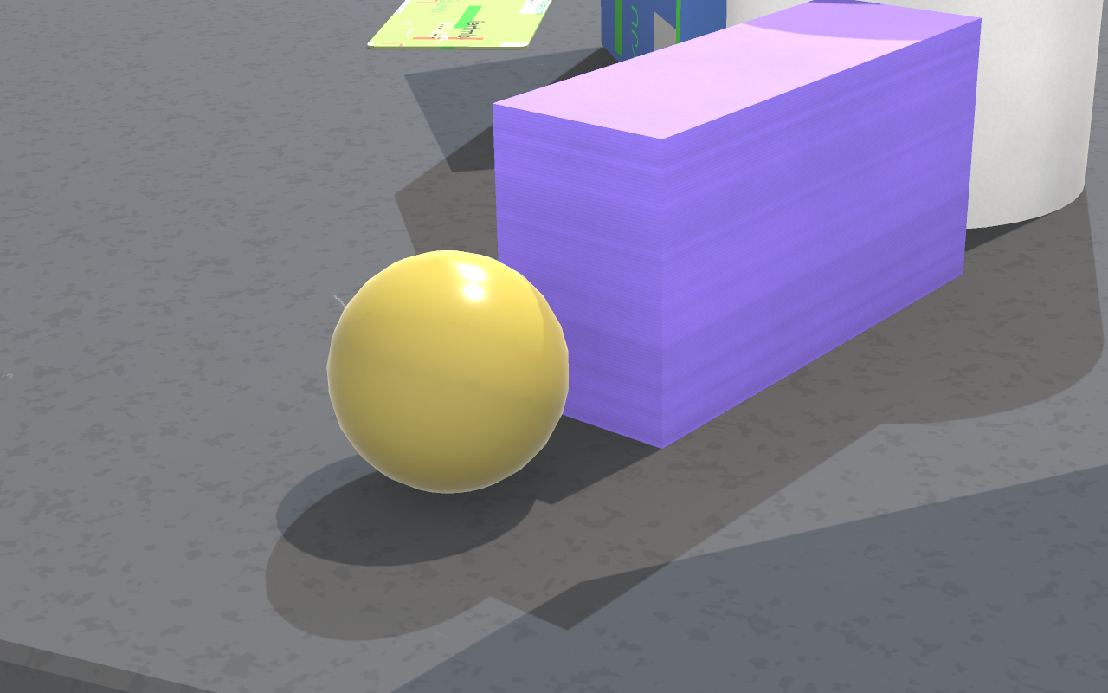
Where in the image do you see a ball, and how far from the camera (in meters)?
[447, 372], 0.271 meters

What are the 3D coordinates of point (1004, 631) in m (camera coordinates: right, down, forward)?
(0.064, 0.041, 0.252)

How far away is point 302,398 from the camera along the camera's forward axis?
33.1 centimetres

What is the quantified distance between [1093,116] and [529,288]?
265 mm

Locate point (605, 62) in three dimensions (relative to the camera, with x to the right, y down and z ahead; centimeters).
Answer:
(1.6, -9.0, 56.1)

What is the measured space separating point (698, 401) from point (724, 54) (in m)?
0.070

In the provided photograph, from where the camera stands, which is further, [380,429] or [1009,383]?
[1009,383]

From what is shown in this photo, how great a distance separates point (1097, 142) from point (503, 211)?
0.722 feet

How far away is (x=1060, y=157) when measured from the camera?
414mm

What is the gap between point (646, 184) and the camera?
0.291m

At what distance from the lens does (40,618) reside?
0.856 feet

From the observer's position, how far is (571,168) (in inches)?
11.84

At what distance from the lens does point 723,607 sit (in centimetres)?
25.9

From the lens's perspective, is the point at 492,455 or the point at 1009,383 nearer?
the point at 492,455

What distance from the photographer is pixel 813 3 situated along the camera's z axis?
37.6 cm

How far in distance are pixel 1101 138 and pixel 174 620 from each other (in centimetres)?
31.0

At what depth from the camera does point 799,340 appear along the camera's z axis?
0.335m

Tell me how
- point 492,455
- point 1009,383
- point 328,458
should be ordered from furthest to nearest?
point 1009,383, point 328,458, point 492,455
